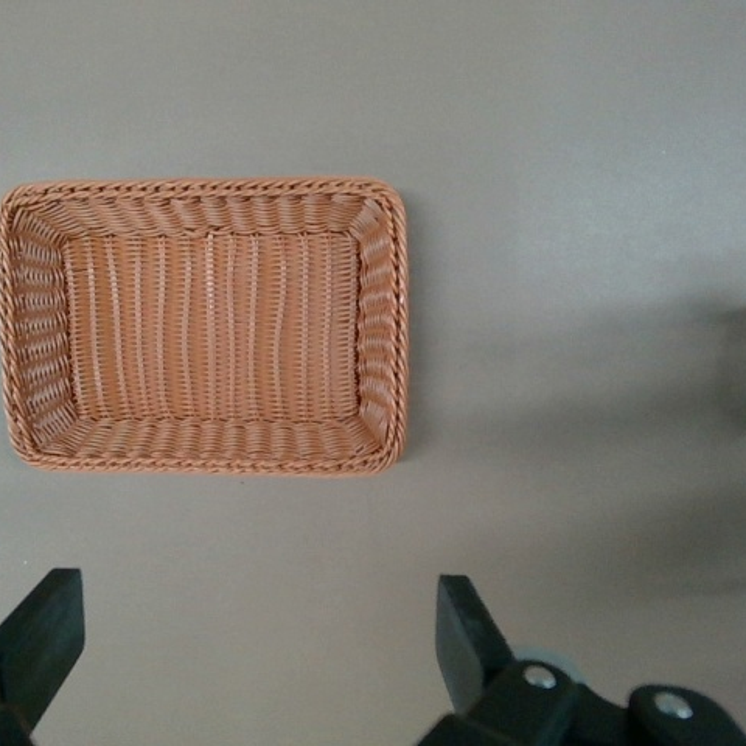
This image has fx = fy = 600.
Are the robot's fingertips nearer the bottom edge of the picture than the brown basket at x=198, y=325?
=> Yes.
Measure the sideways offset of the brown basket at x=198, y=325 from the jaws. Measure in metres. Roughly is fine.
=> Just about 0.08 m left.
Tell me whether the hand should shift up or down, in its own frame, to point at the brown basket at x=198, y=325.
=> It's up.
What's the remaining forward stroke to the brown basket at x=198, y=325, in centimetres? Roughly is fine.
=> 40 cm in the pointing direction.
